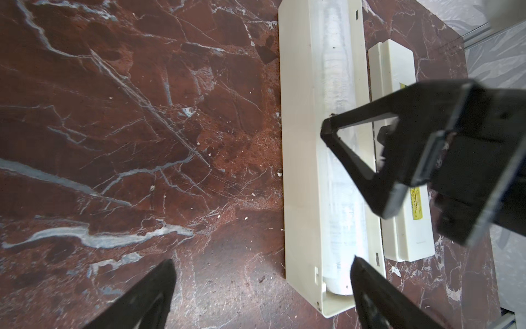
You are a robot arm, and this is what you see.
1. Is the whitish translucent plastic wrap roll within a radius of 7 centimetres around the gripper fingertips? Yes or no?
No.
